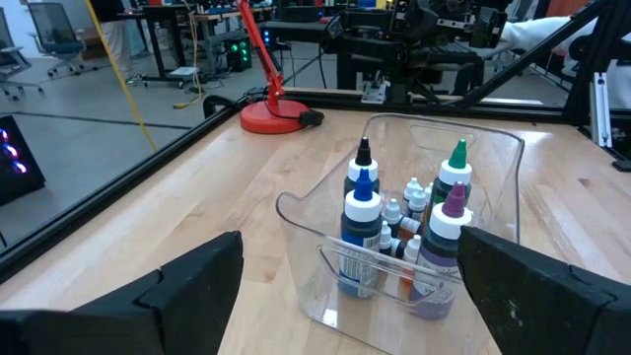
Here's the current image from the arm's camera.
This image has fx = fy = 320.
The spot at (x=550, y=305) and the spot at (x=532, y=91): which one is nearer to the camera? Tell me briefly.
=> The spot at (x=550, y=305), I think.
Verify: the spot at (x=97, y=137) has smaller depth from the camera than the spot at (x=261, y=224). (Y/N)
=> N.
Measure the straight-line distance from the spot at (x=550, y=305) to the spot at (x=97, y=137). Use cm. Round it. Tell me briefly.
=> Somewhere around 329 centimeters.
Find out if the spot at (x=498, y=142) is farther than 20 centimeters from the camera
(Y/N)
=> Y.
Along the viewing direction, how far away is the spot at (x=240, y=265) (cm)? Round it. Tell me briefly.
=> I'd say 10 centimeters.
